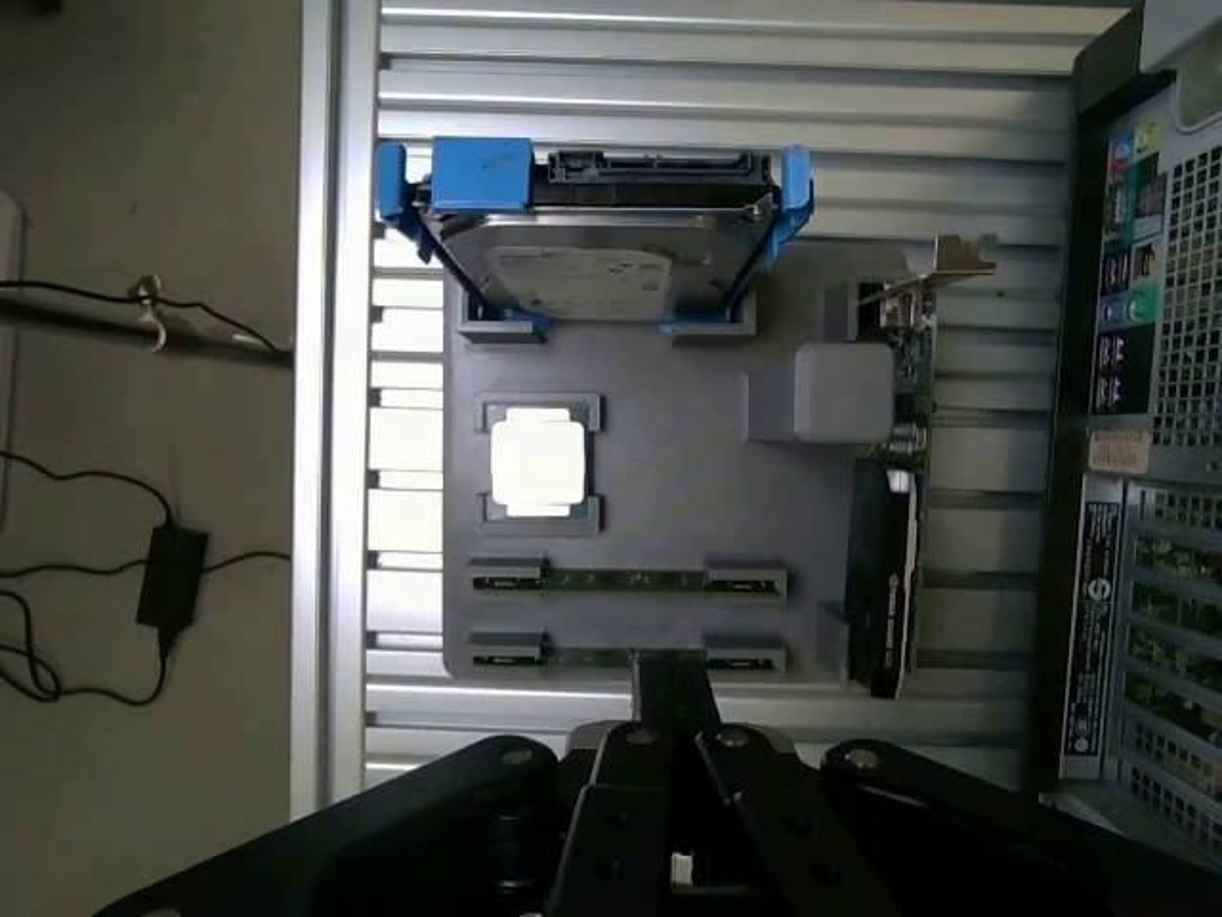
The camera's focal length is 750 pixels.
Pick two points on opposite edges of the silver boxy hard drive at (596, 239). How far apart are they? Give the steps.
True span ~ 11.0 cm
Opposite edges: (415, 239), (785, 239)
Span in the image = 785 - 415 = 370 px
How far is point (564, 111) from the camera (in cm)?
35.8
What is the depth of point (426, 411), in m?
0.363
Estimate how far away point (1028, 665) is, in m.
0.360
